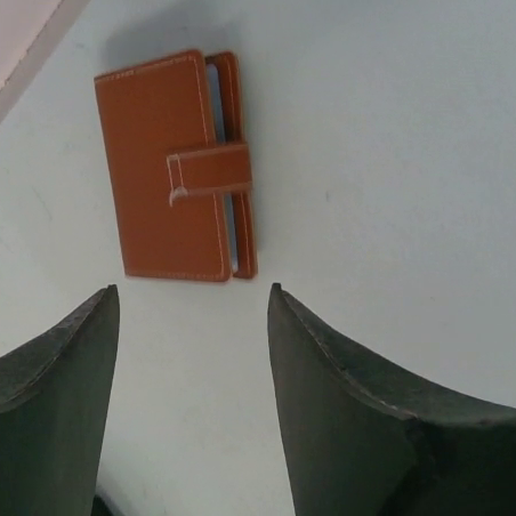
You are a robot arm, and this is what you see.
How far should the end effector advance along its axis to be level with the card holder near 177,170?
0.088 m more.
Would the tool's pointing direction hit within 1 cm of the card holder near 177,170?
no
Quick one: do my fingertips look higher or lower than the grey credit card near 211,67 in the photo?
In the photo, the fingertips appear lower than the grey credit card near 211,67.
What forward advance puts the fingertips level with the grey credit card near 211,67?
It's 0.119 m.
